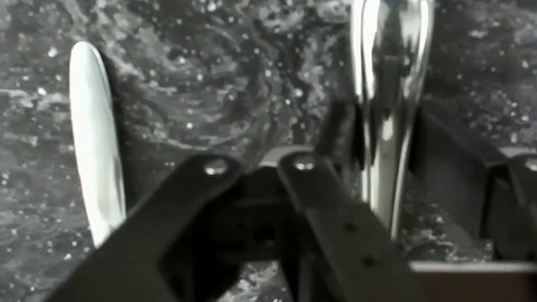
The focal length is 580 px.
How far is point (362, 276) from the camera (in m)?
0.086
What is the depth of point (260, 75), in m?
0.166
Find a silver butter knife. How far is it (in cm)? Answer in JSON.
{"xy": [97, 143], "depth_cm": 16.4}
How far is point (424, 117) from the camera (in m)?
0.160
